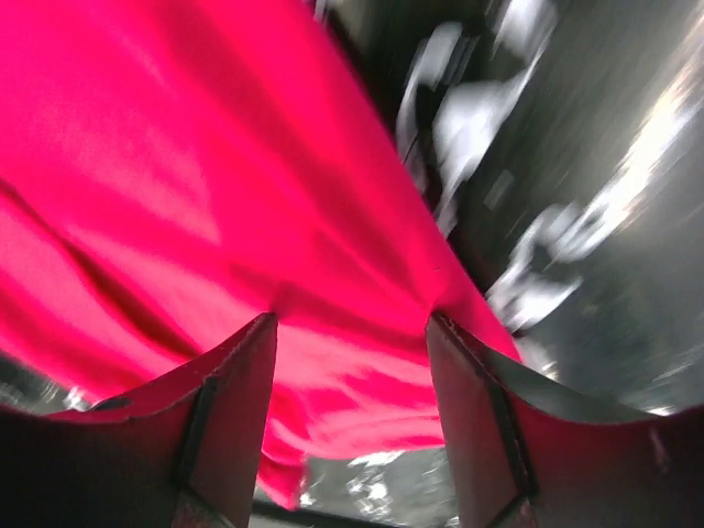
<question>Would the gripper have to move left or right to meet the red cloth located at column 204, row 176?</question>
<answer>Left.</answer>
